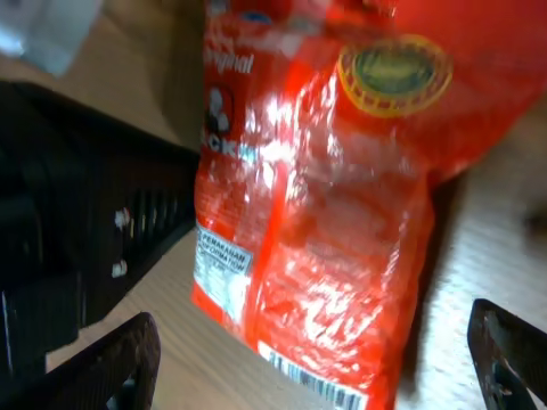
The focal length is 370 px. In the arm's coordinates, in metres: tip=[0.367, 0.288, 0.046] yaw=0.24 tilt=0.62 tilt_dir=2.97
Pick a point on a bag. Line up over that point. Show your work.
Bag: pixel (357, 112)
Where the gripper would land: (349, 301)
Gap right in the picture ≈ 0.003 m
Gap up in the picture ≈ 0.058 m
Picture right, in the arm's axes = (cos(yaw), sin(yaw)) = (cos(0.24), sin(0.24)) = (0.971, 0.238)
Picture up, in the arm's axes = (-sin(yaw), cos(yaw)) = (-0.238, 0.971)
Move = gap right × picture right + gap up × picture up = 0.003 × (0.971, 0.238) + 0.058 × (-0.238, 0.971) = (-0.011, 0.057) m
Goal = tip + move = (0.367, 0.288) + (-0.011, 0.057) = (0.356, 0.345) m
Length of the move = √((-0.011)² + 0.057²) = 0.058 m
Lined up already (within 0.02 m)? 0.058 ≥ 0.02, so no
